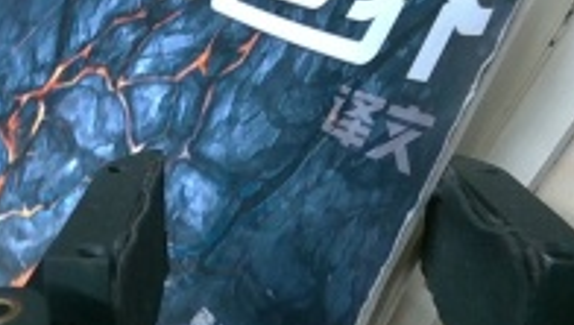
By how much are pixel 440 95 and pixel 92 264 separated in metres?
0.067

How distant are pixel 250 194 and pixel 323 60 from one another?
0.035 metres

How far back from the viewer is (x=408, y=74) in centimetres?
12.1

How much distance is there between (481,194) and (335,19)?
7.4 centimetres

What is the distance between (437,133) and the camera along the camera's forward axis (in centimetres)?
10.6

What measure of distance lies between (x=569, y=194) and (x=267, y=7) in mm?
83

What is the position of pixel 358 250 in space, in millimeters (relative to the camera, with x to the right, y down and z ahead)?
(11, 14, 104)

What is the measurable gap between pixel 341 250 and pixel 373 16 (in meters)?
0.058

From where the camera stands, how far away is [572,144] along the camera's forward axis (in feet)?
0.452

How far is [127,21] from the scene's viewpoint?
0.179 meters

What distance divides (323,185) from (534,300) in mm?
54

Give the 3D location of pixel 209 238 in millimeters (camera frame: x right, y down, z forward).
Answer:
(-16, 15, 128)

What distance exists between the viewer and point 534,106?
14.1cm

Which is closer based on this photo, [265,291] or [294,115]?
[265,291]

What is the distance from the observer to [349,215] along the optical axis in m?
0.110

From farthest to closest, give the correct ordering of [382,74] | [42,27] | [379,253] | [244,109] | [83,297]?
[42,27]
[244,109]
[382,74]
[379,253]
[83,297]

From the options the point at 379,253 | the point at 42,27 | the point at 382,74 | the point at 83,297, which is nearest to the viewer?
the point at 83,297

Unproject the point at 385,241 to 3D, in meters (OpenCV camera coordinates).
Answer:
(0.015, 0.012, 0.101)

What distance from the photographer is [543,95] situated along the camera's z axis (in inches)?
5.58

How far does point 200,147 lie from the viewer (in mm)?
147

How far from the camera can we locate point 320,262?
10.9 cm

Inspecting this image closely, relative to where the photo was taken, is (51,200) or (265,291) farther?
(51,200)

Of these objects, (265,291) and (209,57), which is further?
(209,57)
